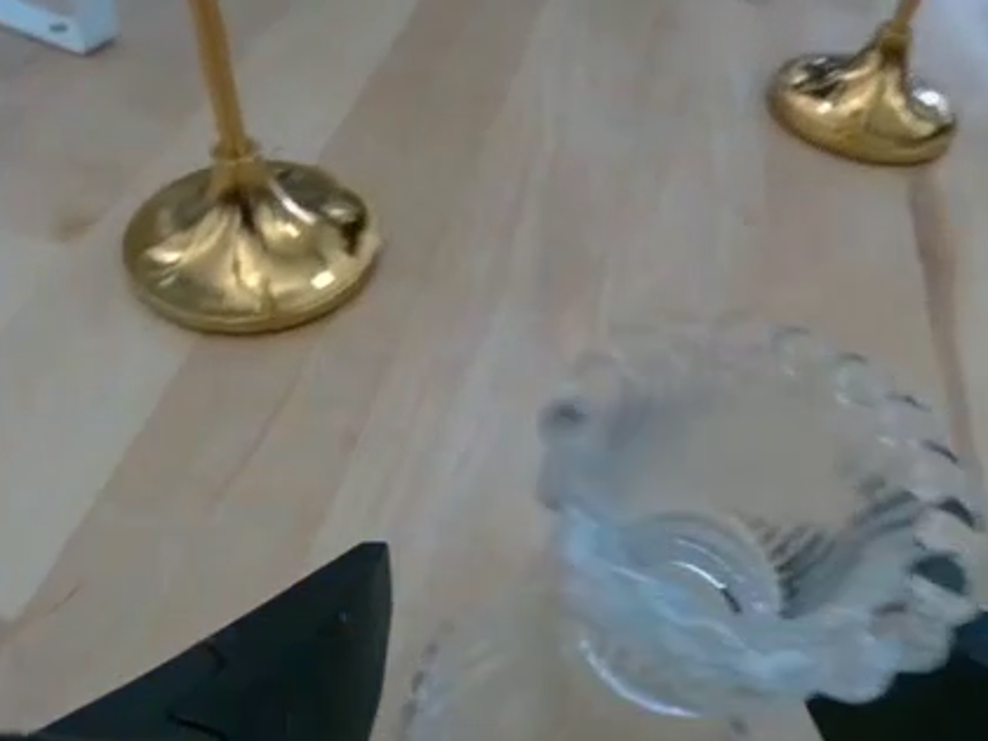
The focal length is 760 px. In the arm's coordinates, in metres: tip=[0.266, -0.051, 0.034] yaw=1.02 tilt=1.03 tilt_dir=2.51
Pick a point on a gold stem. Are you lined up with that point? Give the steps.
Gold stem: pixel (234, 149)
Spot straight below the gripper: (527, 678)
Error right in the image ≈ -0.076 m
Error up in the image ≈ 0.118 m
Image right, in the arm's axes = (cos(yaw), sin(yaw)) = (cos(1.02), sin(1.02)) = (0.523, 0.852)
Image up, in the arm's axes = (-sin(yaw), cos(yaw)) = (-0.852, 0.523)
Move = error right · image right + error up · image up = -0.076 · (0.523, 0.852) + 0.118 · (-0.852, 0.523) = (-0.140, -0.003) m
Goal = tip + move = (0.266, -0.051) + (-0.140, -0.003) = (0.126, -0.054) m
Length of the move = √((-0.140)² + (-0.003)²) = 0.140 m
Lined up (within 0.02 m)? 0.140 ≥ 0.02, so no
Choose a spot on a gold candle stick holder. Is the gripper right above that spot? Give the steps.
Gold candle stick holder: pixel (852, 104)
Spot straight below the gripper: (527, 678)
Error right in the image ≈ 0.111 m
Error up in the image ≈ 0.194 m
Image right, in the arm's axes = (cos(yaw), sin(yaw)) = (cos(1.02), sin(1.02)) = (0.523, 0.852)
Image up, in the arm's axes = (-sin(yaw), cos(yaw)) = (-0.852, 0.523)
Move = error right · image right + error up · image up = 0.111 · (0.523, 0.852) + 0.194 · (-0.852, 0.523) = (-0.107, 0.196) m
Goal = tip + move = (0.266, -0.051) + (-0.107, 0.196) = (0.159, 0.145) m
Length of the move = √((-0.107)² + 0.196²) = 0.223 m
Lined up (within 0.02 m)? 0.223 ≥ 0.02, so no
